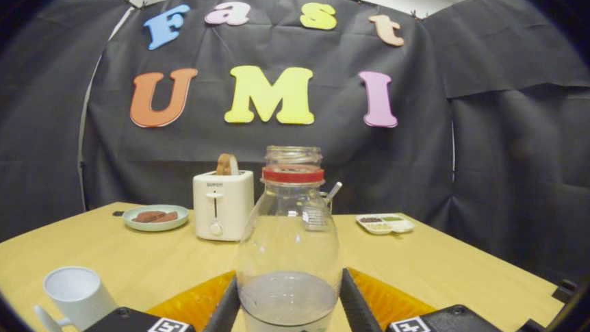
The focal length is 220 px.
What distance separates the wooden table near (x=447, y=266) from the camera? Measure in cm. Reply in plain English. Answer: Roughly 33.1 cm.
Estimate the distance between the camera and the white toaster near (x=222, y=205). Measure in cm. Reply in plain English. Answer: It's about 44.7 cm away.
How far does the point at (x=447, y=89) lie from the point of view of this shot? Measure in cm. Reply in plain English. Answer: The camera is 92.3 cm from the point at (x=447, y=89).
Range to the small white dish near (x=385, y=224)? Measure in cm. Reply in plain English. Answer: About 58.0 cm.
